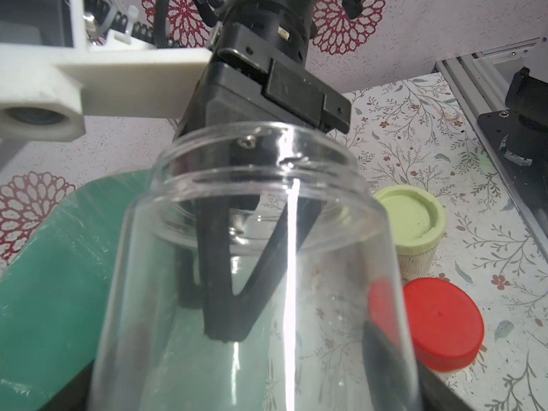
The camera is separated from point (517, 305) by 0.330 m.
The camera is separated from point (365, 116) by 0.591 m.
The camera is separated from point (482, 219) by 0.396 m.
The camera is separated from point (394, 214) by 0.304 m.
The camera is separated from point (528, 324) by 0.317 m.
The camera is separated from point (507, 362) by 0.302 m.
Between point (517, 305) and point (482, 219), the distance is 0.117 m.
The estimated depth of point (431, 238) from the camera is 0.275 m.
